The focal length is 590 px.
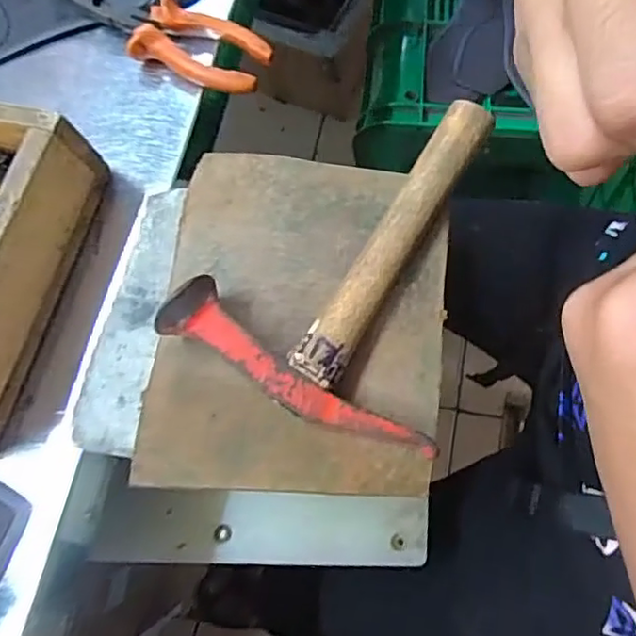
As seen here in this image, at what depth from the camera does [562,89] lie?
0.125m

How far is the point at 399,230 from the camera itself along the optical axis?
1.052ft

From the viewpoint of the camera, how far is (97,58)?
0.435m

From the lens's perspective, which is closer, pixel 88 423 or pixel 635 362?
pixel 635 362

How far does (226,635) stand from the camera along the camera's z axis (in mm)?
1070

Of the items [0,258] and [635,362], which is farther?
[0,258]

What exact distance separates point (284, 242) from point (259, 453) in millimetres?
114

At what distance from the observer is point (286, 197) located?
1.155 feet

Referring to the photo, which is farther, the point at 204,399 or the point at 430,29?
the point at 430,29

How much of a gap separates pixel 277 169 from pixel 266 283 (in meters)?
0.074

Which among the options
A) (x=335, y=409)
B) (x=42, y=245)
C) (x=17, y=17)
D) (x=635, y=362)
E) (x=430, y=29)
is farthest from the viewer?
(x=430, y=29)

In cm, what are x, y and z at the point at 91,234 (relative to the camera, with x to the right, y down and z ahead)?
(-13.4, -5.4, 40.2)

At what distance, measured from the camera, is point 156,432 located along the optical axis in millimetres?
322

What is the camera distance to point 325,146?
1.313 meters

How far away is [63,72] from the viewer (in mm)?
437

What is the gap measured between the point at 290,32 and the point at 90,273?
838 mm

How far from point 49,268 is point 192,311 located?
0.379 feet

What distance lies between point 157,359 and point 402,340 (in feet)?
0.416

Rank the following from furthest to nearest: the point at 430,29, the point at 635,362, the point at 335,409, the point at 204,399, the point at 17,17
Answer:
the point at 430,29 → the point at 17,17 → the point at 204,399 → the point at 335,409 → the point at 635,362

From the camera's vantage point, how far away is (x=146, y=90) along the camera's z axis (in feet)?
1.403

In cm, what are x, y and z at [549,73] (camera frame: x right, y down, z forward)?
(5.4, -5.8, 12.7)

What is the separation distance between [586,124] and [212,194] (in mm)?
265

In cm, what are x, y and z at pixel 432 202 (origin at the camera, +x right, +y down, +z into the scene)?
(6.6, -6.6, 32.6)
